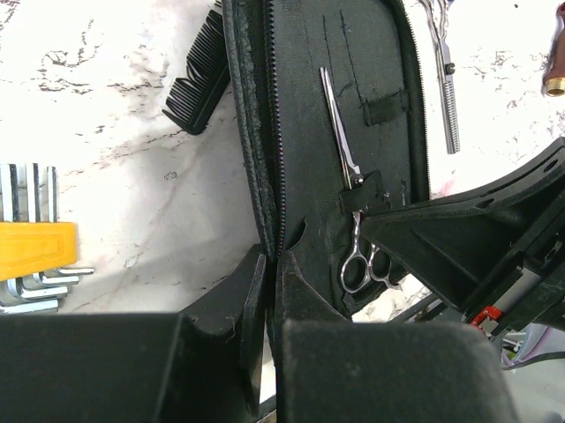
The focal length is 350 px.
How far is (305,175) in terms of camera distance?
0.199 metres

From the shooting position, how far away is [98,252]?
15.0 centimetres

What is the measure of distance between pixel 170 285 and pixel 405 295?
0.668ft

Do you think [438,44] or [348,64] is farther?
[438,44]

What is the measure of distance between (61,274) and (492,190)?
0.219 m

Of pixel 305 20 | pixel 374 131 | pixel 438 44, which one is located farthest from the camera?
pixel 438 44

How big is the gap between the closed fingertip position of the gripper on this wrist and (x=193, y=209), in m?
0.051

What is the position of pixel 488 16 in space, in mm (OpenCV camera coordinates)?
(187, -184, 314)

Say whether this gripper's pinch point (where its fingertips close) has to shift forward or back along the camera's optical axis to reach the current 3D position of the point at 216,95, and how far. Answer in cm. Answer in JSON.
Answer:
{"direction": "forward", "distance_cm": 2.2}

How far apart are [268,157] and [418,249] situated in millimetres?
118

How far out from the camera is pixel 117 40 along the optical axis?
0.471 ft

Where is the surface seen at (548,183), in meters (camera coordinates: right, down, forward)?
(0.121, -0.015, 0.157)

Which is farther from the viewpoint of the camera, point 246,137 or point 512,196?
point 512,196

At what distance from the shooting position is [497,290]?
0.176 meters

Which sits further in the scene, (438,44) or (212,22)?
(438,44)

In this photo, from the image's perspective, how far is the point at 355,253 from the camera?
0.229 meters

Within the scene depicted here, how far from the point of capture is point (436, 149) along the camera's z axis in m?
0.292

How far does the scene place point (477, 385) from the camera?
31mm

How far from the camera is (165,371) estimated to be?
1.23 inches

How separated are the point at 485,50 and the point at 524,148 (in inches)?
5.68

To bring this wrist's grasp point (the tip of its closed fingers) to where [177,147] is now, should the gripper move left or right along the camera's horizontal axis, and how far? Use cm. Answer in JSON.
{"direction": "left", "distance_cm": 4.5}

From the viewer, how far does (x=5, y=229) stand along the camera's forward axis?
0.405ft

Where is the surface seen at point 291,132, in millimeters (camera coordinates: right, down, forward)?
(4, -45, 187)

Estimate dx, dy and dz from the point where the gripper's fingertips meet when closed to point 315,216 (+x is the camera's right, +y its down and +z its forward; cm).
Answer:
(2.5, -1.8, 5.8)

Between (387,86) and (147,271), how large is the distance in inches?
7.44

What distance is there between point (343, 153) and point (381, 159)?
0.129 feet

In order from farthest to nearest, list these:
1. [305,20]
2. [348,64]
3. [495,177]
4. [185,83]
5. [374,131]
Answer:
[495,177]
[374,131]
[348,64]
[305,20]
[185,83]
